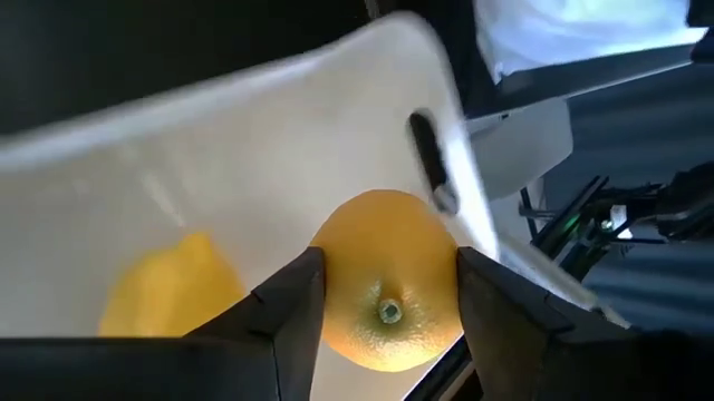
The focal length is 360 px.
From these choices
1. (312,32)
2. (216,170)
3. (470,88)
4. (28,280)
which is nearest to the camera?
(28,280)

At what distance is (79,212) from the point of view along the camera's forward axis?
0.143 metres

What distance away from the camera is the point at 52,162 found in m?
0.139

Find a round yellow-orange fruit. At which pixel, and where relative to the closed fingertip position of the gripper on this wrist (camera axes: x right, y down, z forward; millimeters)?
(385, 295), offset (-3, 5, -15)

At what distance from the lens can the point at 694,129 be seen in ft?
3.909

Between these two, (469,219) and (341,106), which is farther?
(341,106)

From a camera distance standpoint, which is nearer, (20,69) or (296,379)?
(296,379)

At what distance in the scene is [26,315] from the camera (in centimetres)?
13.4

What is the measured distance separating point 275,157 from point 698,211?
1.324ft

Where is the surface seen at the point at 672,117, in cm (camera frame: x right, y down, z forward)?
(107.0, -29.6, 122.4)

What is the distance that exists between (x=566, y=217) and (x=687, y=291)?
1.320 metres

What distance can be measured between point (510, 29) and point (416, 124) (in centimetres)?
39.8

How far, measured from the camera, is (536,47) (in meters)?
0.485

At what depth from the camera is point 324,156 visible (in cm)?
21.1

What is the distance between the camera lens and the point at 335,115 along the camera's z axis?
21.4cm

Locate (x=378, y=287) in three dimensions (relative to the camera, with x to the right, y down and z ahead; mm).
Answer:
(5, 22, 95)

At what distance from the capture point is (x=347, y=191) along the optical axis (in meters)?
0.220

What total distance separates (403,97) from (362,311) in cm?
11.7
